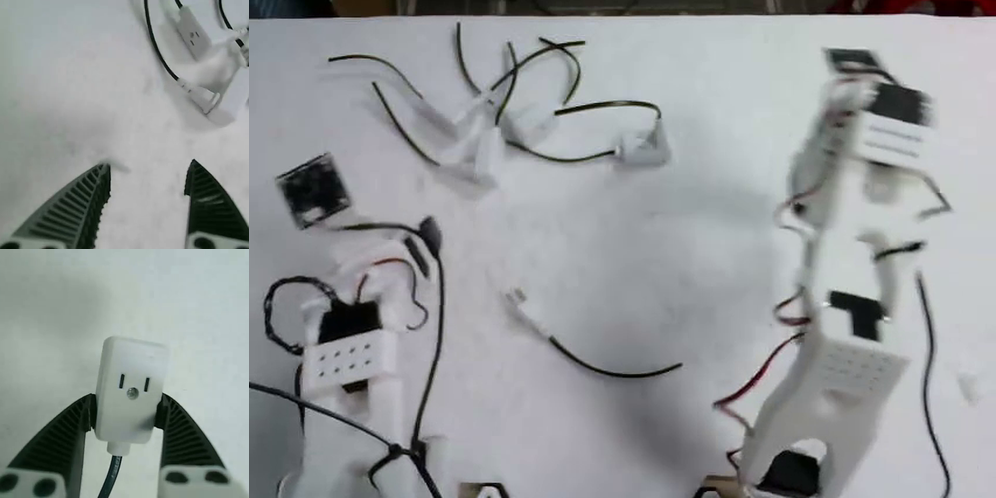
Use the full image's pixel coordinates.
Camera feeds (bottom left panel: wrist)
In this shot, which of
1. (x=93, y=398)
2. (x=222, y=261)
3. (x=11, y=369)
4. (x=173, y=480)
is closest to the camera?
(x=173, y=480)

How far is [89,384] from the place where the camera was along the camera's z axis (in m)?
0.20

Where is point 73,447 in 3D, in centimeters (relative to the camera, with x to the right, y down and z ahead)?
(-2.0, 2.9, 9.3)

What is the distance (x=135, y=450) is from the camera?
22.6cm

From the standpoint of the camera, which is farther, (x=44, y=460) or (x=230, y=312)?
(x=230, y=312)

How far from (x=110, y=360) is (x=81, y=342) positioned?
7.5cm

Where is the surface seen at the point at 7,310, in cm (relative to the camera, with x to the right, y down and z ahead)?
(-8.9, -4.8, 17.6)

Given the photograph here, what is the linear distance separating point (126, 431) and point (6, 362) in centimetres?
12.8

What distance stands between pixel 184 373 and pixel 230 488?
0.412 feet

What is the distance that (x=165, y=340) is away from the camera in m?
0.18

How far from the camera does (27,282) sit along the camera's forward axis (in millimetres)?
168

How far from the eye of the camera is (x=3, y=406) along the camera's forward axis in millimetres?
210

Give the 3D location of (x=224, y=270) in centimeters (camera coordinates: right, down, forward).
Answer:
(6.8, -7.0, 16.3)

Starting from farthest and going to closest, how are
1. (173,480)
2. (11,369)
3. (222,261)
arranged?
(11,369) > (222,261) > (173,480)

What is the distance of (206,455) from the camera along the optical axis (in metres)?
0.09

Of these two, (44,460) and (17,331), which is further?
(17,331)

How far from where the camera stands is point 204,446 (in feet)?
0.30

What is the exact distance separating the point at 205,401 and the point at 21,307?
0.543 feet

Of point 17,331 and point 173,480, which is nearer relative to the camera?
point 173,480

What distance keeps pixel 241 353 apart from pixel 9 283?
0.595ft

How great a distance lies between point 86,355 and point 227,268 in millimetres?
119

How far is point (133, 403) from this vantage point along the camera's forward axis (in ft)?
0.40

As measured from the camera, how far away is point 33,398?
20.6 cm
